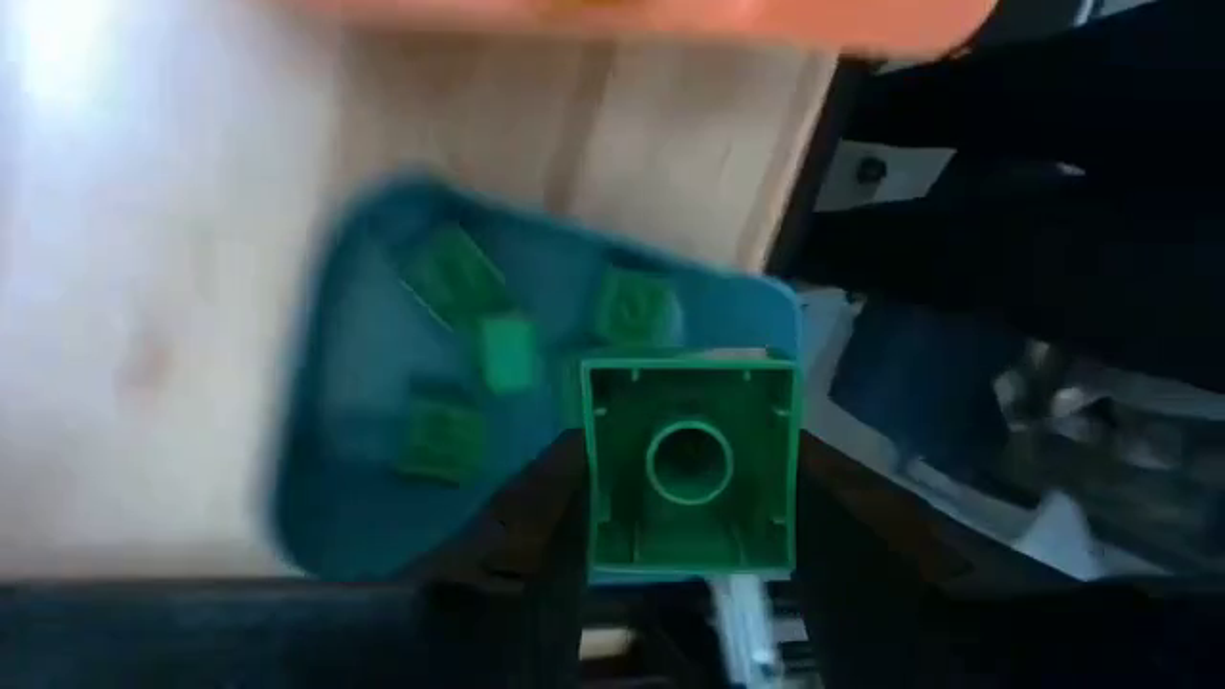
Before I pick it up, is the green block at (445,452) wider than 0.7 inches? Yes.
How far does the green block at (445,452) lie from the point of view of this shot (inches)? Approximately 11.9 inches.
